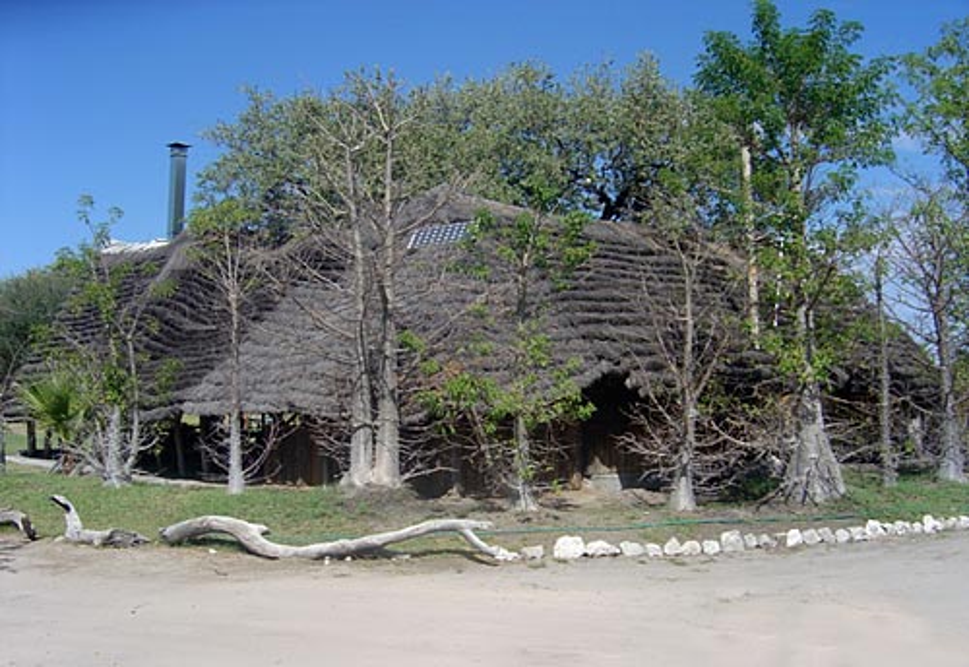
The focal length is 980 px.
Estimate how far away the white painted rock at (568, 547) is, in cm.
1082.8
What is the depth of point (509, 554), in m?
10.641
